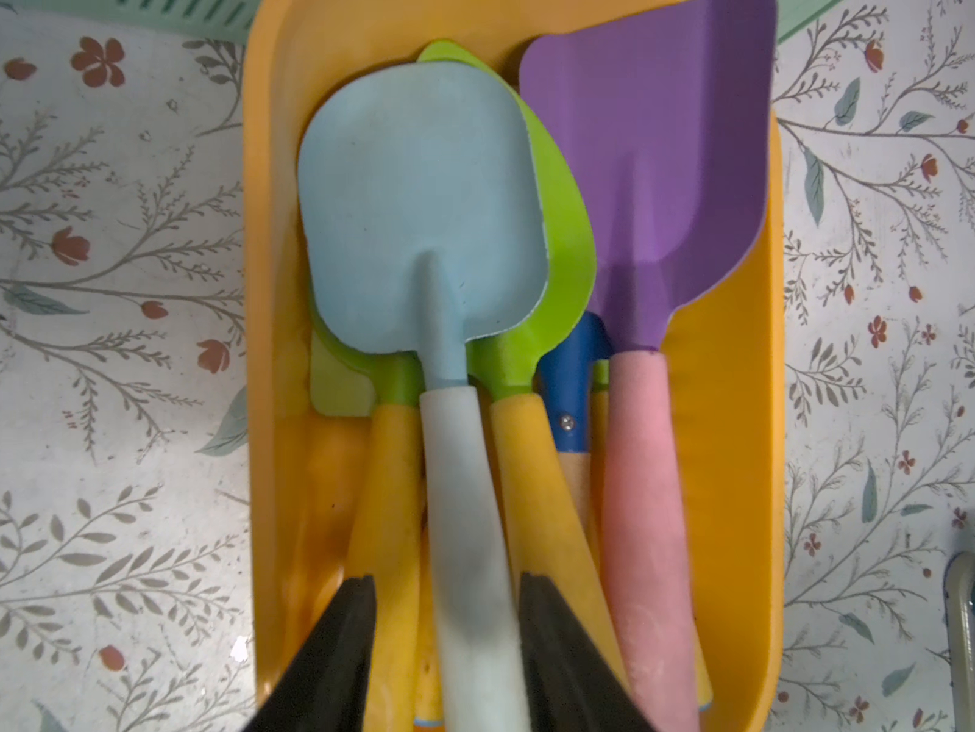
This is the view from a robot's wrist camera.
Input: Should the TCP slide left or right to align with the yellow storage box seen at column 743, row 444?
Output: Right.
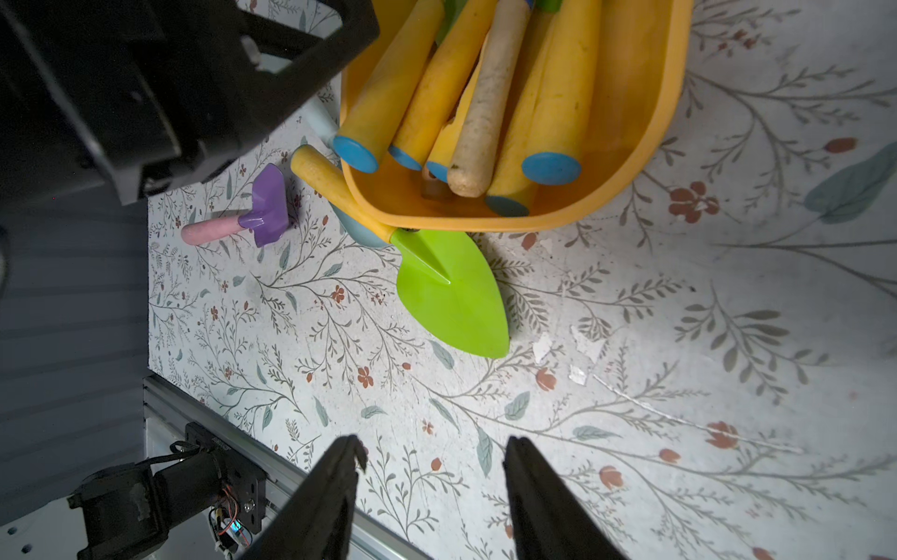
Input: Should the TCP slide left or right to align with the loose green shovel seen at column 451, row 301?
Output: Right.
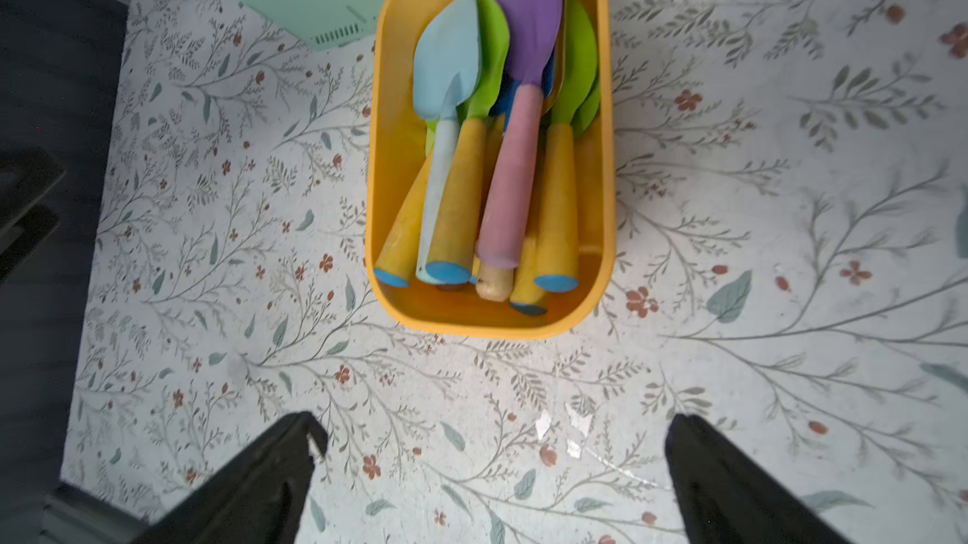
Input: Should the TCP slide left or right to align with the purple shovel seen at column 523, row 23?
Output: Right.
